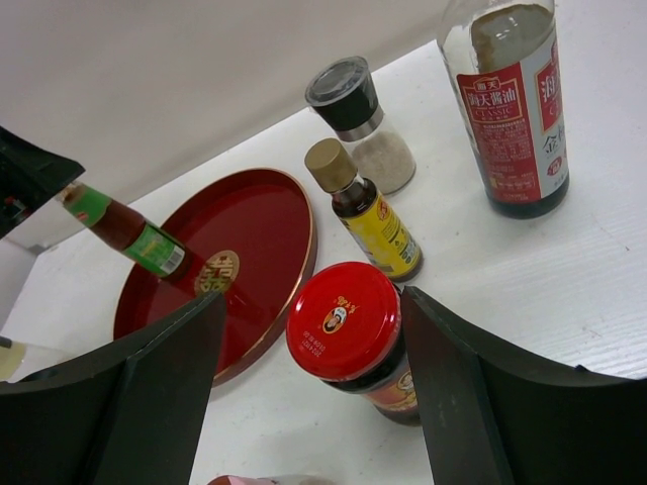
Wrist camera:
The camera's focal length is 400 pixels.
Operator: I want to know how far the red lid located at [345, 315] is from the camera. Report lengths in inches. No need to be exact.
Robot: About 8 inches.
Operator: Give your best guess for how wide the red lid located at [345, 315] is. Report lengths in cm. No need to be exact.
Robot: About 6 centimeters.
